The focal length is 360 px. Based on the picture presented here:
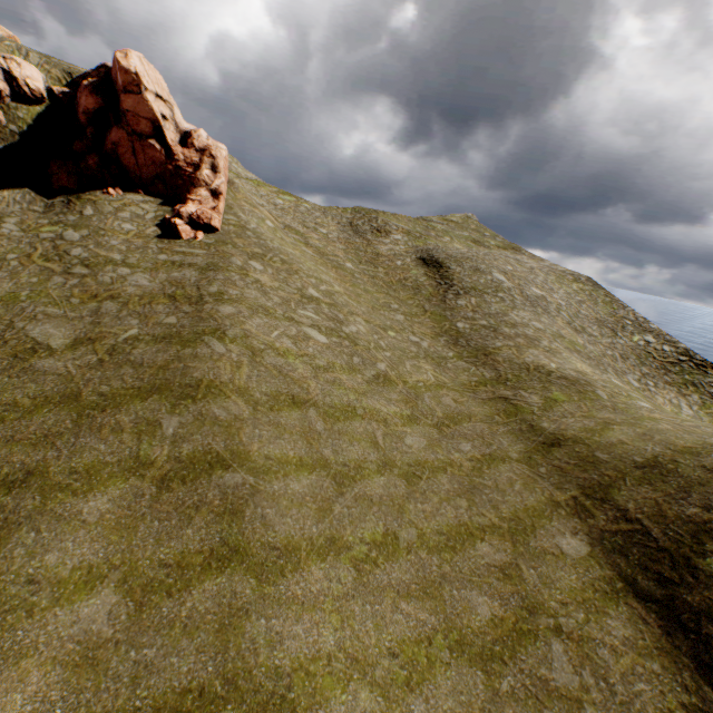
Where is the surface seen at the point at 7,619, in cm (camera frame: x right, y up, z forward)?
(-821, -620, 838)

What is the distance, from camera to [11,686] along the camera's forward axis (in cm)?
766

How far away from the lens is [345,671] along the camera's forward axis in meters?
9.04

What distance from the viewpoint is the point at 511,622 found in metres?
11.0

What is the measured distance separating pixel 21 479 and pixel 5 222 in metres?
16.8

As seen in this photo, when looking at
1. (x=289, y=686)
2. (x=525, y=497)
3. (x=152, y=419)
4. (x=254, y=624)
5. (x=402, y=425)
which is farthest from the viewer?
(x=402, y=425)

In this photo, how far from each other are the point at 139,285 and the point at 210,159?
513 inches

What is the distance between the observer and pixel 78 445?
39.1 feet

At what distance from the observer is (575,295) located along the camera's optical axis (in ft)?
136

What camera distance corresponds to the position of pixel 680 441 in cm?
1584

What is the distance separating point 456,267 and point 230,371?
1116 inches

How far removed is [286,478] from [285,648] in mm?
4912

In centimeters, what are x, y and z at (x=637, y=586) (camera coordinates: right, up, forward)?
(925, -756, 1172)

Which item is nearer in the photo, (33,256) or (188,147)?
(33,256)

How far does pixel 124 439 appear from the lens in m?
12.4

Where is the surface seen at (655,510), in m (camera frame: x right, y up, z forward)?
(11.14, -5.74, 13.27)

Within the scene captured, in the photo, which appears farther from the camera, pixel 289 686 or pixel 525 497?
pixel 525 497

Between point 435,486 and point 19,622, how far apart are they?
12.9m

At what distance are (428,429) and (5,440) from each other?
16413mm

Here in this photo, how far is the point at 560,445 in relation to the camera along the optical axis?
17234 mm

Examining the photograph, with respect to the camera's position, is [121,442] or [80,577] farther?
[121,442]

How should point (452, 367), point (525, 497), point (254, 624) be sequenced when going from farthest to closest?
point (452, 367), point (525, 497), point (254, 624)

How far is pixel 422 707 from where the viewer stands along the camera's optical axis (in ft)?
29.4
